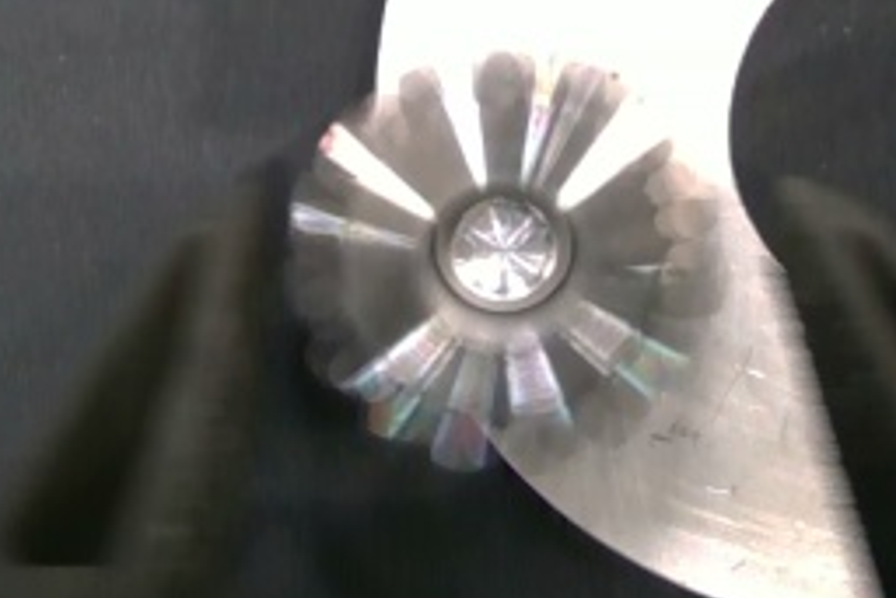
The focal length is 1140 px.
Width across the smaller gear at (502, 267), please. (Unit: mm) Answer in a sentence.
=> The width of the smaller gear at (502, 267) is 50 millimeters.
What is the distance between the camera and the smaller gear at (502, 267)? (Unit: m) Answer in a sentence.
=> In camera coordinates, the smaller gear at (502, 267) has a depth of 0.125 meters.
